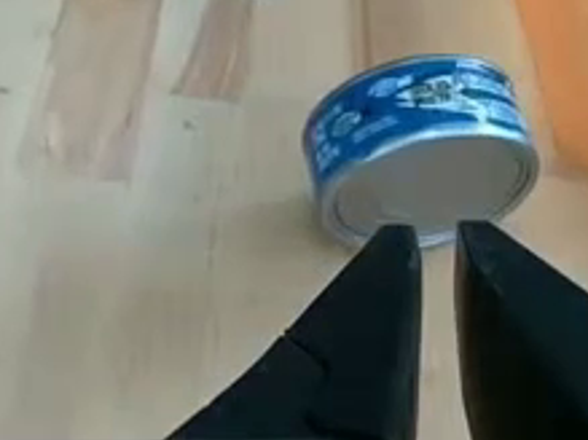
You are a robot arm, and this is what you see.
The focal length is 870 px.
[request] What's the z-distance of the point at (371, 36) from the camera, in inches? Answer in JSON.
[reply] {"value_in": 16.6}
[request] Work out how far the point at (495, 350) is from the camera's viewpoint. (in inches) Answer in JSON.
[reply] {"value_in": 3.4}
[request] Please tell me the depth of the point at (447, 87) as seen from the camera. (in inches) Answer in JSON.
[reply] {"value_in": 11.6}
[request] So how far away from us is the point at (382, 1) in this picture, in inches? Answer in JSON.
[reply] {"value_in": 17.2}
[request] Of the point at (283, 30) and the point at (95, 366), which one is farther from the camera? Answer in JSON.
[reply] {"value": "point at (283, 30)"}
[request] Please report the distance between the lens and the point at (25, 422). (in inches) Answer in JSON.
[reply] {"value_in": 11.6}
